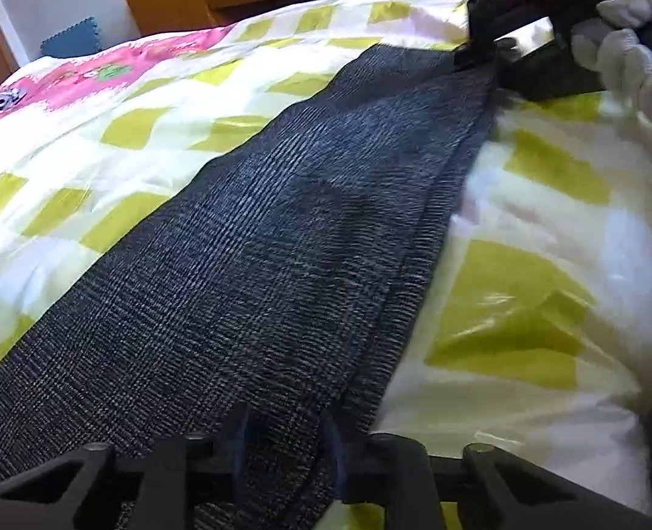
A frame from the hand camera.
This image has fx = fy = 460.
Prompt: Does pixel (x=646, y=272) lie beyond 100 millimetres of the camera? Yes or no?
Response: yes

Prompt: What distance is the bed cover near (x=556, y=228) from the camera at (mm)? Just the number.
Response: 178

Prompt: What is the direct line distance between pixel (x=547, y=62) and the bed cover near (x=556, y=228) (mm)? Just the number.
Response: 145

